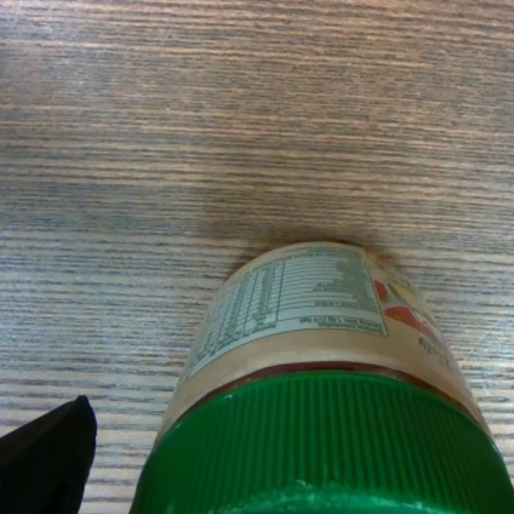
- how far sideways is the green ribbed lid at (x=329, y=443) from the tool tip
- right: 0.2 centimetres
